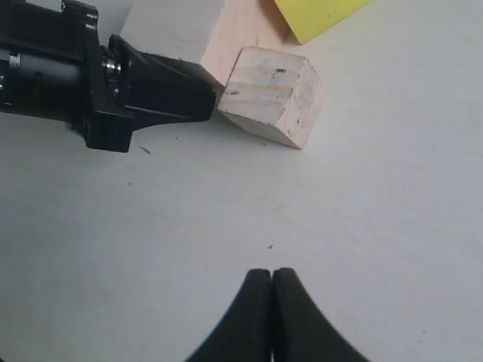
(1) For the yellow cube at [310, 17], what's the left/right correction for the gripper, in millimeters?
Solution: Right by 33 mm.
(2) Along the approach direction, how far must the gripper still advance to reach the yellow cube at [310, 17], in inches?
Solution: About 9.0 in.
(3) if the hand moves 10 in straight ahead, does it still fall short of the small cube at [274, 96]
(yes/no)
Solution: No.
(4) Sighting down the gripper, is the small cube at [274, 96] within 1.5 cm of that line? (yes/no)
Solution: No.
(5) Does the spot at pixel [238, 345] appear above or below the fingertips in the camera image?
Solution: Below.
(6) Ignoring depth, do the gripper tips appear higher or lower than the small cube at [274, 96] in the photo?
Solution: Lower.
